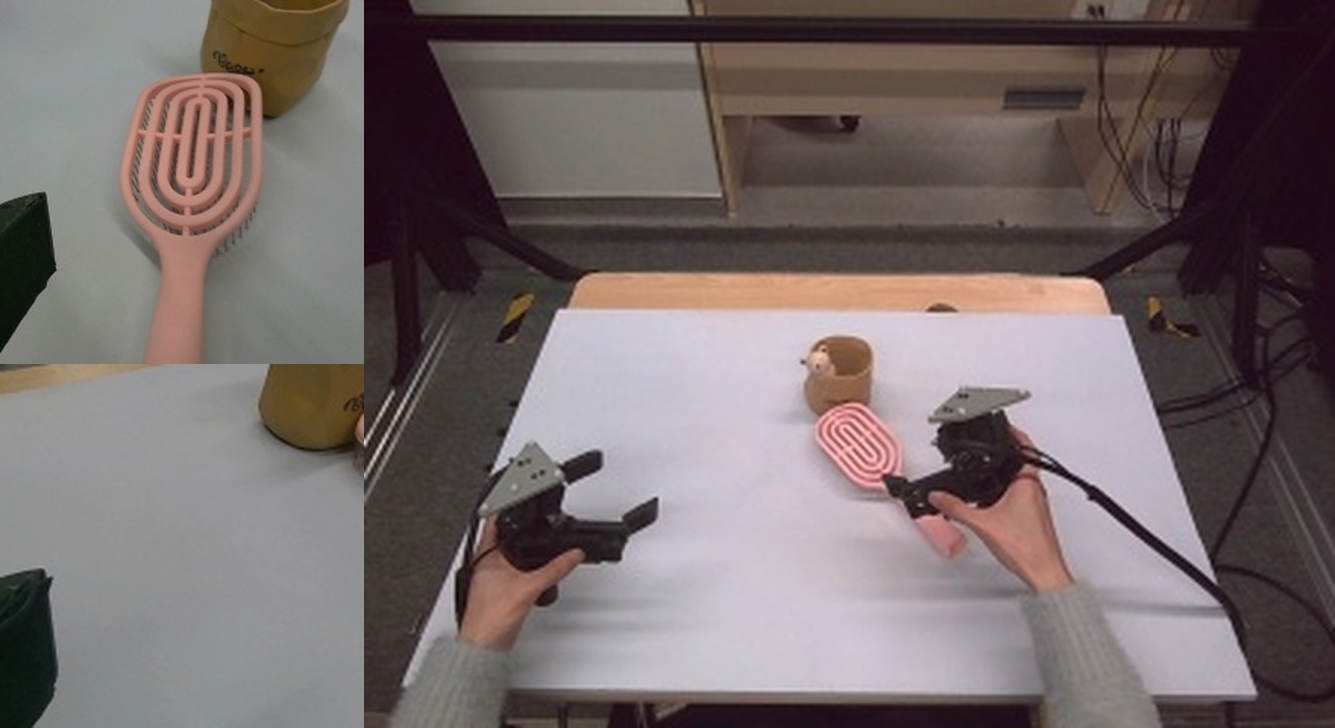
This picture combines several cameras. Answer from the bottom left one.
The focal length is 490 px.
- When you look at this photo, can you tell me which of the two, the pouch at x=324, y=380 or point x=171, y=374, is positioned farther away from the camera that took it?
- point x=171, y=374
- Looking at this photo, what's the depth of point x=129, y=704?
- about 17.4 cm
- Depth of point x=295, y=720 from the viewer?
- about 16.9 cm
